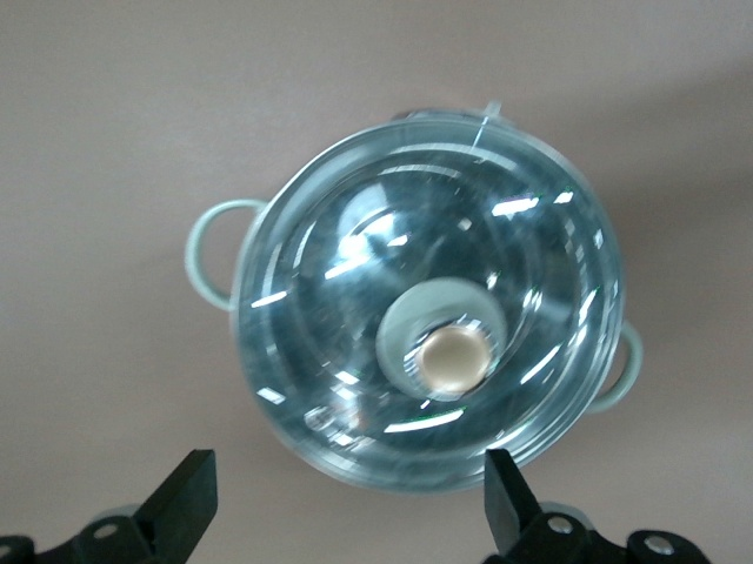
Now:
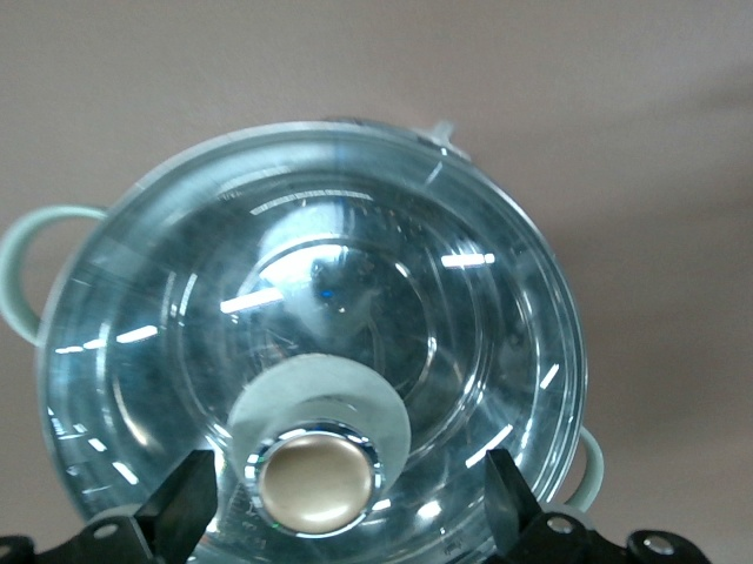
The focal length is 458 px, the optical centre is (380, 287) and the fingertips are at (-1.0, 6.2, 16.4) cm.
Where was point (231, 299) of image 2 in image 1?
[346, 257]
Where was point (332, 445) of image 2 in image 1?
[459, 335]
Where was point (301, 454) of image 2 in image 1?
[441, 343]
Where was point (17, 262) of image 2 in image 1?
[200, 250]
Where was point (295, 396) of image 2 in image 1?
[426, 309]
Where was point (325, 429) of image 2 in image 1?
[454, 323]
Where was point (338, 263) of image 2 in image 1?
[416, 223]
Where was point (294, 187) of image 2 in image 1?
[376, 168]
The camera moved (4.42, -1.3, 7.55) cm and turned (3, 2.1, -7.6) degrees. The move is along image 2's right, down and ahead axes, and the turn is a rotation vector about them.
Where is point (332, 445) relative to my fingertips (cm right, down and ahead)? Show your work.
Match in image 1: (459, 335)
Lens distortion: small
Without the rotation = (459, 335) rotated by (-3, -2.1, 7.6) degrees = (434, 368)
Disparity in x = 434 − 332 = 102 px
Pixels from centre = 434 − 380 = 54 px
Depth = (focal length × move right − pixels from centre × move ahead) ÷ disparity = (458 × 4.42 − 54 × 7.55) ÷ 102 = (2024.36 − 407.7) ÷ 102 = 1616.66 ÷ 102 = 15.8 cm
Right of the camera = (x − centre x) × depth ÷ focal length = (332 − 380) × 15.8 ÷ 458 = -1.7 cm
Down from the camera = (y − centre y) × depth ÷ focal length = (445 − 287) × 15.8 ÷ 458 = 5.5 cm
Offset = (right, down, depth) − fingertips = (-1.7, 5.5, 15.8) − (-1.0, 6.2, 16.4) = (-0.7, -0.7, -0.6) cm
Between the fingers? yes
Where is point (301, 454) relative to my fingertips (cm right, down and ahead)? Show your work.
Match in image 1: (441, 343)
Lens distortion: small
Without the rotation = (441, 343) rotated by (-3, -2.1, 7.6) degrees = (415, 374)
Disparity in x = 415 − 301 = 114 px
Pixels from centre = 415 − 380 = 35 px
Depth = (focal length × move right − pixels from centre × move ahead) ÷ disparity = (458 × 4.42 − 35 × 7.55) ÷ 114 = (2024.36 − 264.25) ÷ 114 = 1760.11 ÷ 114 = 15.4 cm
Right of the camera = (x − centre x) × depth ÷ focal length = (301 − 380) × 15.4 ÷ 458 = -2.7 cm
Down from the camera = (y − centre y) × depth ÷ focal length = (454 − 287) × 15.4 ÷ 458 = 5.6 cm
Offset = (right, down, depth) − fingertips = (-2.7, 5.6, 15.4) − (-1.0, 6.2, 16.4) = (-1.7, -0.6, -1.0) cm
Between the fingers? yes
